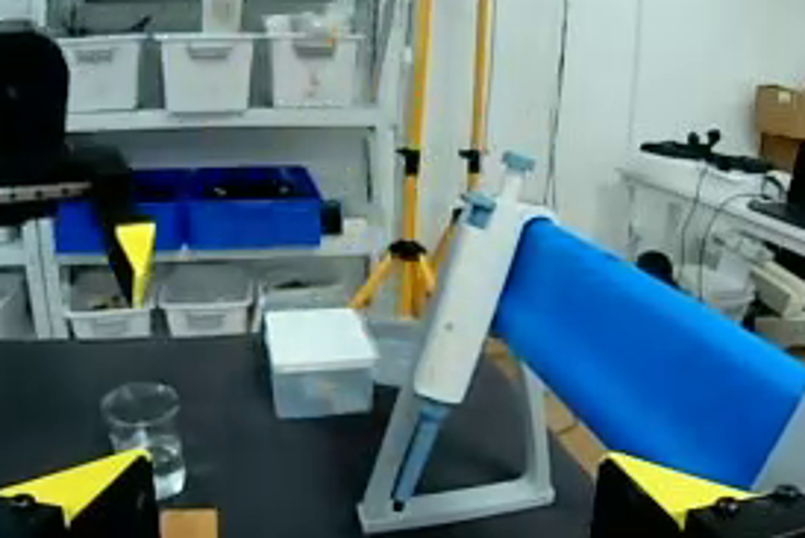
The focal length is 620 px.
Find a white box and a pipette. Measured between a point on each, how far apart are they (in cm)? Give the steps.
White box: at (318, 360), depth ≈ 60.1 cm
Pipette: at (445, 330), depth ≈ 33.8 cm
Gap across the image ≈ 11.6 cm
Depth gap = 60.1 - 33.8 = 26.3 cm
Total distance = sqrt(gap across the image^2 + depth gap^2) = sqrt(11.6^2 + 26.3^2) = 28.7 cm
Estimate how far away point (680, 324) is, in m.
0.209
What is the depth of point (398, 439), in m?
0.438
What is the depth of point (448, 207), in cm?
256.8
